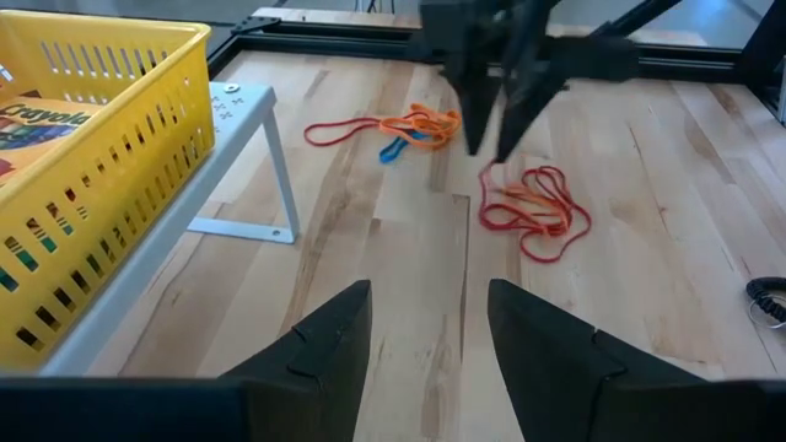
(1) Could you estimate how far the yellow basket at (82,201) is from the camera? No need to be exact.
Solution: 13 cm.
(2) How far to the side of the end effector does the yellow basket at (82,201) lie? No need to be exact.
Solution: Left 11 cm.
